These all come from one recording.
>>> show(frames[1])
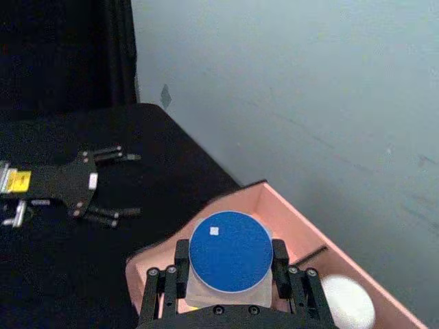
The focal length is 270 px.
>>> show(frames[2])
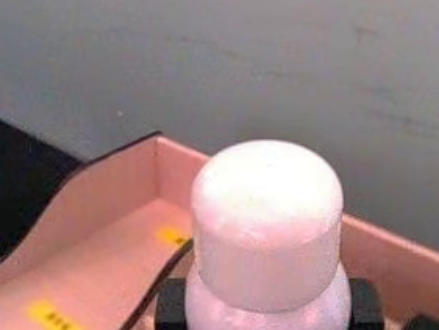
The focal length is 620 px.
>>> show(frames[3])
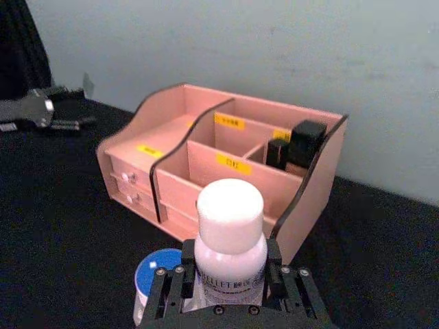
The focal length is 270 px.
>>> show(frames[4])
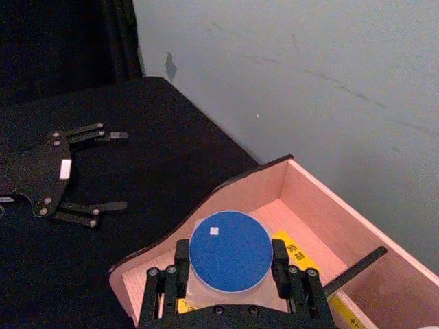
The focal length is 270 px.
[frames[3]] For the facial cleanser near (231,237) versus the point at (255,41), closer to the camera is the facial cleanser near (231,237).
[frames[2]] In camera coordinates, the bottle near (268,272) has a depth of 12.6 cm.
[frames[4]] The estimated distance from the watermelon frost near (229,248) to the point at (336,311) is 9.4 cm.
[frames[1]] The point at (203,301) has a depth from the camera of 14.3 cm.
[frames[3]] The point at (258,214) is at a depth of 12.5 cm.
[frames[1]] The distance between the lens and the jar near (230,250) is 14.9 cm.
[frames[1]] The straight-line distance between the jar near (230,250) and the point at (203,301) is 3.0 cm.
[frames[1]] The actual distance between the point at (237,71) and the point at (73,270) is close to 40.3 cm.
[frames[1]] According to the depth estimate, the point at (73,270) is 36.8 cm from the camera.
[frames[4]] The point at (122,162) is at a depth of 46.4 cm.
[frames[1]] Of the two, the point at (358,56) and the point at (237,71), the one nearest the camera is the point at (358,56).
